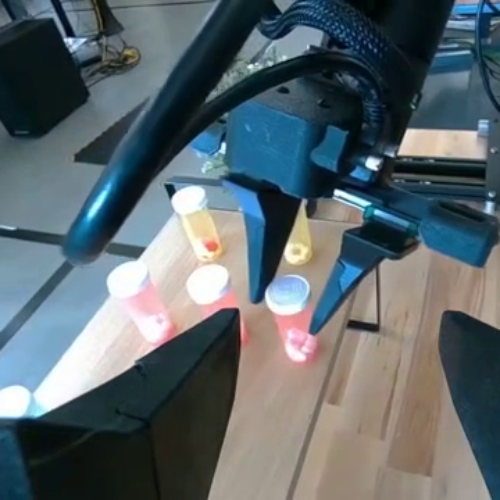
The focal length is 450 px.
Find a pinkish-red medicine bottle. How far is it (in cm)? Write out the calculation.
Pixel: (288, 292)
Edge pixels: (285, 277), (297, 361)
Size in the image = sqrt((297 - 285)**2 + (361 - 277)**2) = 85 px
Actual size ~ 5.7 cm
Distance from the camera = focal length * actual size / size in the image = 450 * 5.7 / 85 = 30.2 cm
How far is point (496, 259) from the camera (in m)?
0.530
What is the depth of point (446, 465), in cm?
37.6
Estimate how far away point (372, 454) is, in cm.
39.1
